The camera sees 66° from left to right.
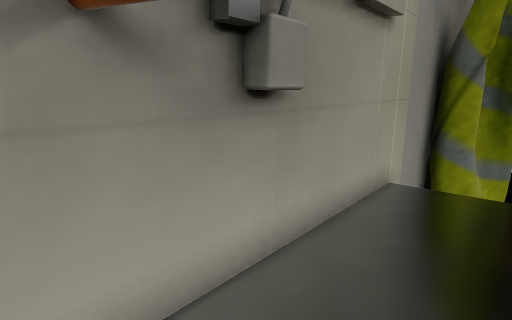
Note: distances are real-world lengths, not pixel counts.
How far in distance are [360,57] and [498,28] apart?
1.584 feet

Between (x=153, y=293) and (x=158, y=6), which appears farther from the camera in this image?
(x=153, y=293)

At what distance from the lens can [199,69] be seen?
0.289m

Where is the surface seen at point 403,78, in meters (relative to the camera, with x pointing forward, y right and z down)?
(0.707, 0.266, -0.147)

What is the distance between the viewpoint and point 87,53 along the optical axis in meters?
0.217

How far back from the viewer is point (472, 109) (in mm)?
852

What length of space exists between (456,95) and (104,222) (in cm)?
84.6

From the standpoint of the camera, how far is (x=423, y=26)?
2.514 feet

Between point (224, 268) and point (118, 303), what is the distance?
4.31 inches

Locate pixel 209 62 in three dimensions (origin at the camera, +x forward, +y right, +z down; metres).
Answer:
(0.296, -0.035, -0.074)

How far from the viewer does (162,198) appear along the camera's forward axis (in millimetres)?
277

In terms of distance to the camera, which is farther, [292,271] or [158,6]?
[292,271]

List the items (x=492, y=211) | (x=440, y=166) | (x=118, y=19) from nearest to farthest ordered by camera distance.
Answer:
(x=118, y=19) < (x=492, y=211) < (x=440, y=166)

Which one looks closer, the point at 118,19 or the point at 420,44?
the point at 118,19

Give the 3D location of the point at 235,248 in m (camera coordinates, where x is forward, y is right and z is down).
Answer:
(0.358, -0.019, 0.081)

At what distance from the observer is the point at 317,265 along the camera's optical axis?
38.7 cm

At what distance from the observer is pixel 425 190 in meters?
0.671

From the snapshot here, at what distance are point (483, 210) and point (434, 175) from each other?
1.214 feet

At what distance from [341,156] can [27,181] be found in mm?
400

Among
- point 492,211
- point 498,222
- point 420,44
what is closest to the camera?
point 498,222

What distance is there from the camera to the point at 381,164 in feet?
2.206

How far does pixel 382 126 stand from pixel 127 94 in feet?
1.637

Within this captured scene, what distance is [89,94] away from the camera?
22.2 centimetres
